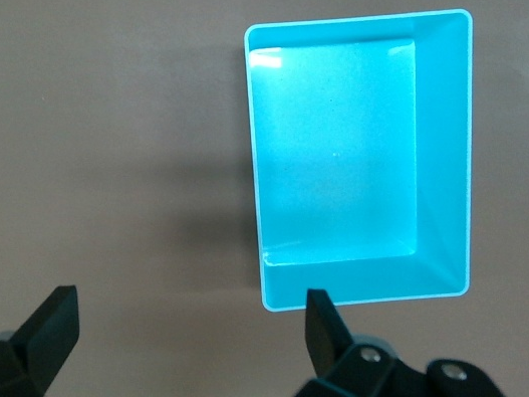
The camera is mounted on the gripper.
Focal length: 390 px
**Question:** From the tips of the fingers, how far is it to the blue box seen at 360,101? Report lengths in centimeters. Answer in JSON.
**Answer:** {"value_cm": 42}

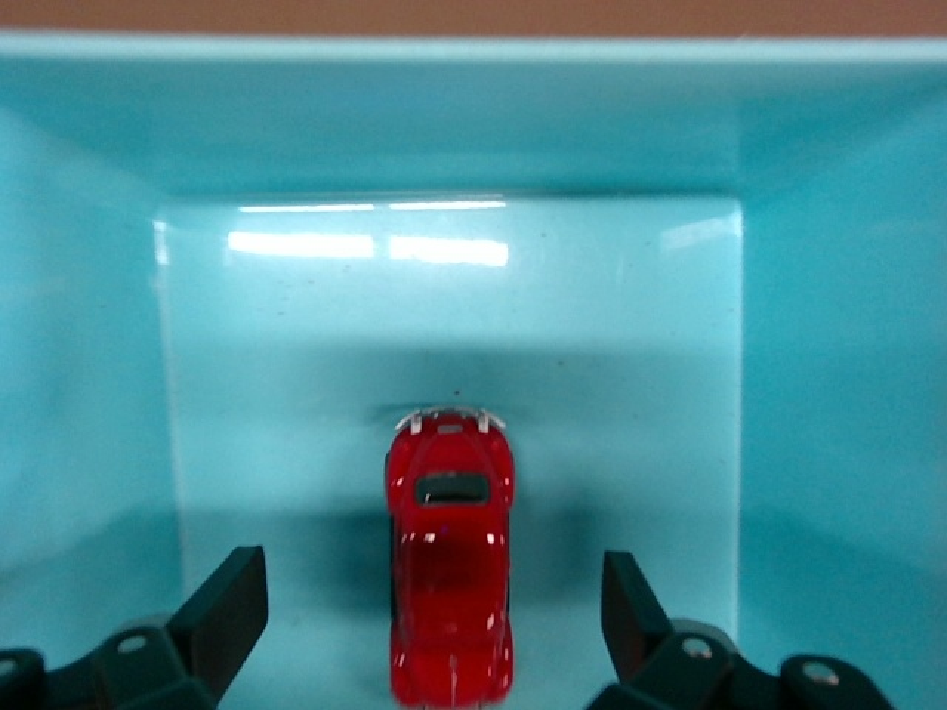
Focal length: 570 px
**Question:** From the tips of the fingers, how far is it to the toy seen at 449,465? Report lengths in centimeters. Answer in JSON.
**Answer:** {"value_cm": 4}

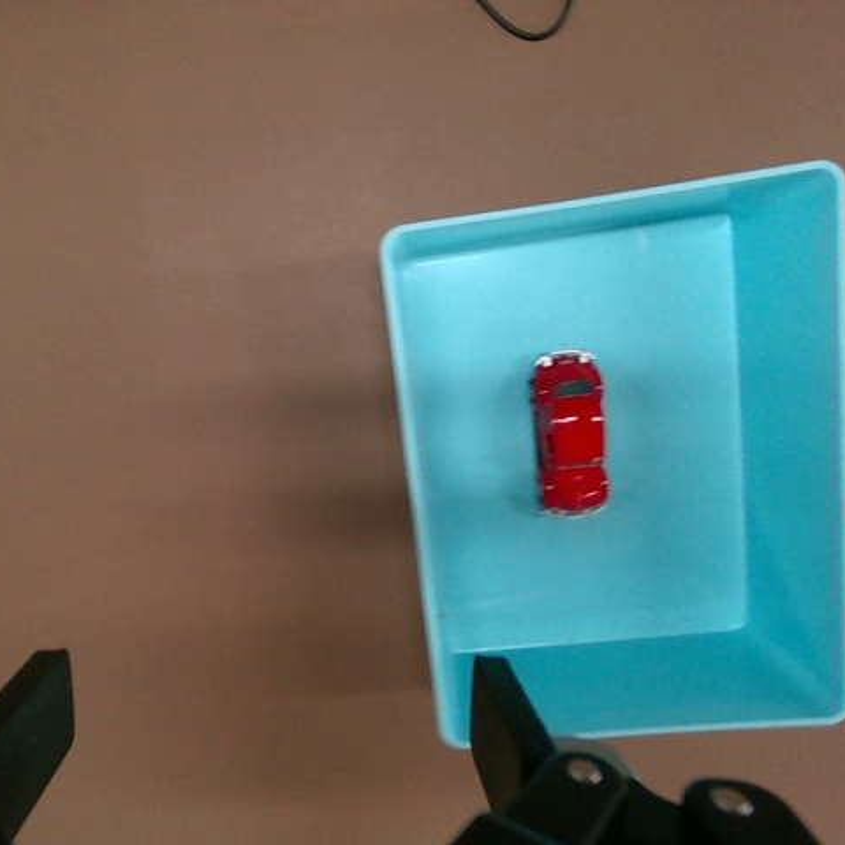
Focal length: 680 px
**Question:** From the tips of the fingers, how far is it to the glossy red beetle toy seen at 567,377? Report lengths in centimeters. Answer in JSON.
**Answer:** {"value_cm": 35}

